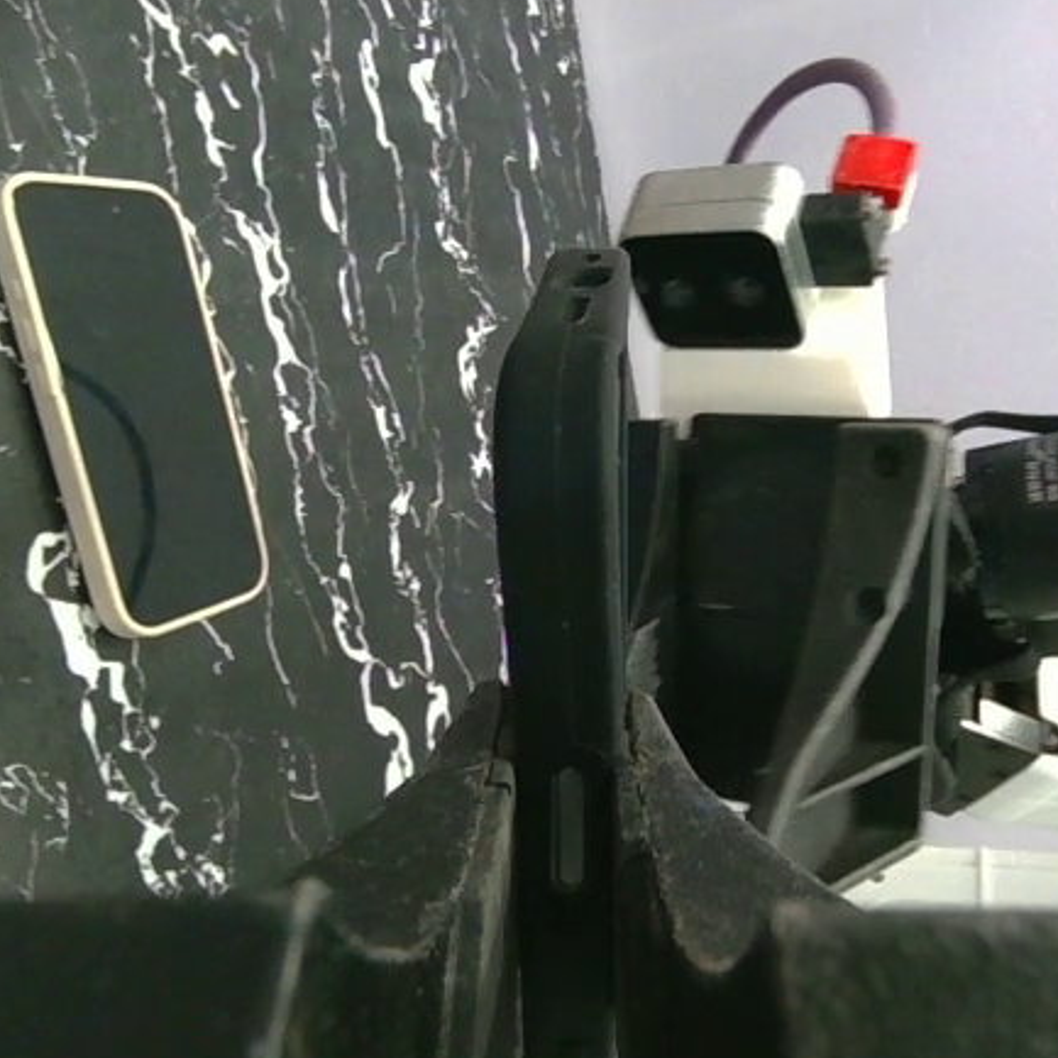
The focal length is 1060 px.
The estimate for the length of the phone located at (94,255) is 6 inches.
